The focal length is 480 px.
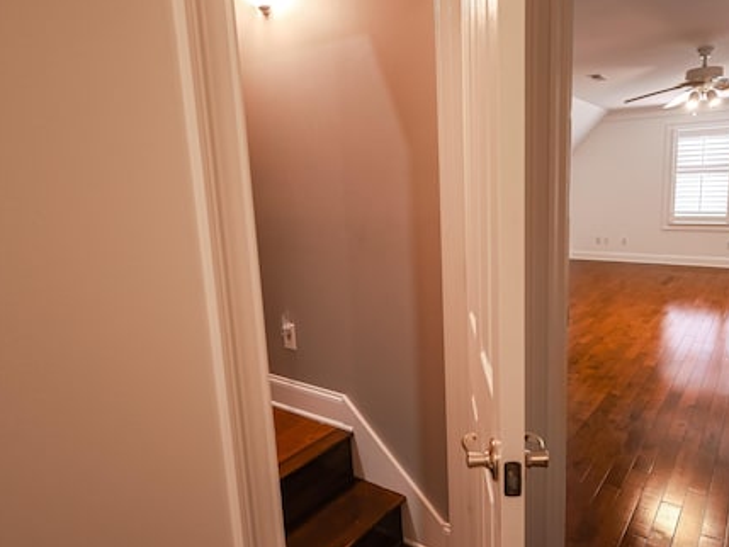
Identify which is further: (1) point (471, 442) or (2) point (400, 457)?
(2) point (400, 457)

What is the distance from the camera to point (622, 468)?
211cm

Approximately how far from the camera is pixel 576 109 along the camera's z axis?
5.76 m

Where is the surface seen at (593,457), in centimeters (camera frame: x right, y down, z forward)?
(113, 90, 221)

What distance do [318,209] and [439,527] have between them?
1243 millimetres

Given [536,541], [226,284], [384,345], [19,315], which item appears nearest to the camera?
[19,315]

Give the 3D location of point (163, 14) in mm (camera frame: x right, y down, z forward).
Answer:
(-250, -331, 653)

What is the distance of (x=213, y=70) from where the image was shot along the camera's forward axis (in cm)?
69

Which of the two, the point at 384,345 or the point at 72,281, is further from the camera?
the point at 384,345

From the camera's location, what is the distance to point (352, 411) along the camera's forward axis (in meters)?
1.92

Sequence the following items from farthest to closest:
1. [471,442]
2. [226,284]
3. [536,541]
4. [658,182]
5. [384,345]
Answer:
[658,182], [384,345], [536,541], [471,442], [226,284]

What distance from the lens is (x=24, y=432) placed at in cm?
60

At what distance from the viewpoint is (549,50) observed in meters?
1.20

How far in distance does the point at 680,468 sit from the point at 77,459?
2405 millimetres

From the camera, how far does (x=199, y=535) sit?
2.49ft

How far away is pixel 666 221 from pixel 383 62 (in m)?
6.74

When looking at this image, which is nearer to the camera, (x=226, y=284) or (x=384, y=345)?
(x=226, y=284)

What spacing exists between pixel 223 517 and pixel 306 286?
4.19 feet

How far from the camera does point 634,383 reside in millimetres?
2950

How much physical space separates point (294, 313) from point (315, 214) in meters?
0.45

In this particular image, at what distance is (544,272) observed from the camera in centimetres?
130

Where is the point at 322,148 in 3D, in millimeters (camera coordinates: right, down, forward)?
(-144, -462, 1814)

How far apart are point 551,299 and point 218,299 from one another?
3.15 feet
